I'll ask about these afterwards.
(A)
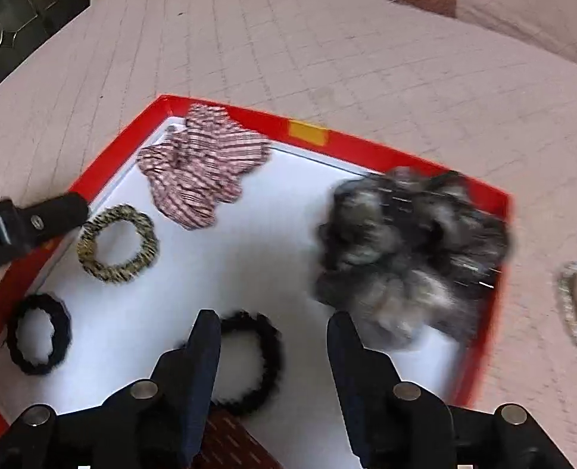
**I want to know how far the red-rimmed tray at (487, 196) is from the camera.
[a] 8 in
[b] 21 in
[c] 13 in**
[a] 8 in

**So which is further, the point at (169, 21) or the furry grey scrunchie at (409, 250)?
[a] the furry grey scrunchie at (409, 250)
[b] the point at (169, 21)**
[b] the point at (169, 21)

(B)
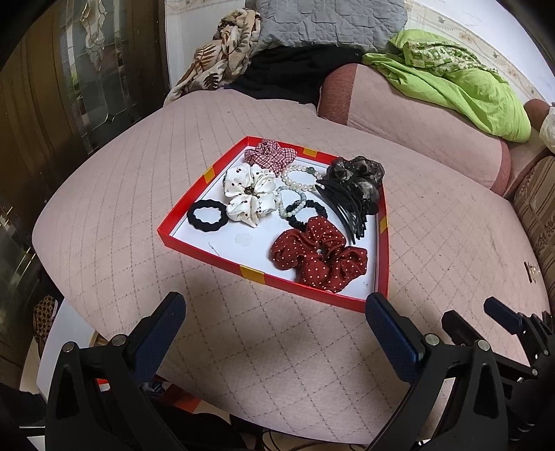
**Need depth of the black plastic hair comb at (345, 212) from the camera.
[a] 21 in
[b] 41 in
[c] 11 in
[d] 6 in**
[c] 11 in

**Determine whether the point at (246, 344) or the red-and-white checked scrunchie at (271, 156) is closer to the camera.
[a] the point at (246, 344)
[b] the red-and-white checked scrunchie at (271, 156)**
[a] the point at (246, 344)

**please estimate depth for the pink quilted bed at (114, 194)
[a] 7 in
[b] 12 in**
[b] 12 in

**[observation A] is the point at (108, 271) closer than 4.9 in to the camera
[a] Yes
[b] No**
[b] No

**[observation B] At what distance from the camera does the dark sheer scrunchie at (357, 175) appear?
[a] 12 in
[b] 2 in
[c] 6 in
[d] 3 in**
[a] 12 in

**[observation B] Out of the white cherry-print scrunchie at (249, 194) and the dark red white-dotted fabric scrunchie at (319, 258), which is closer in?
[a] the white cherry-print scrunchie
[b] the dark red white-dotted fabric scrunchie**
[b] the dark red white-dotted fabric scrunchie

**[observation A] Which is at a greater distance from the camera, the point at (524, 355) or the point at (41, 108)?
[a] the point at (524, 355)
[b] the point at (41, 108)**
[b] the point at (41, 108)

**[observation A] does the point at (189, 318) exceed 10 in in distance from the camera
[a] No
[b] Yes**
[a] No

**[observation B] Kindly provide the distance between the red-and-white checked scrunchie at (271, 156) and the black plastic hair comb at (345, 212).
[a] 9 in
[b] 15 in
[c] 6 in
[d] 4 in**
[c] 6 in

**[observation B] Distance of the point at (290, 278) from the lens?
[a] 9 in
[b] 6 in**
[a] 9 in

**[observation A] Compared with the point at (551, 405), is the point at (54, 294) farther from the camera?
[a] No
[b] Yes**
[b] Yes

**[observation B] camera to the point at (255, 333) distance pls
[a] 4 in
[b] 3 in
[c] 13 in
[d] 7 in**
[d] 7 in

